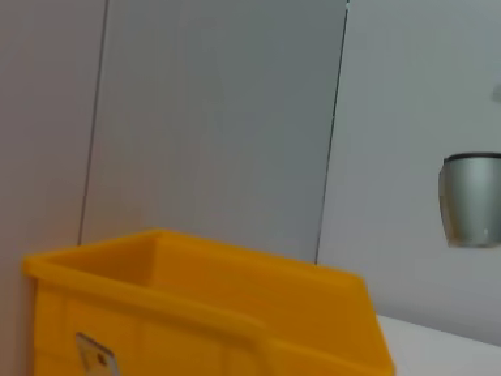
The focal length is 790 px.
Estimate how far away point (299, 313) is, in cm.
58.9
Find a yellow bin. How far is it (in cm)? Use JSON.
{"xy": [230, 325], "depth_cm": 46.1}
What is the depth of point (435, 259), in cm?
90.5
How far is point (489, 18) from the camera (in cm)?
88.6
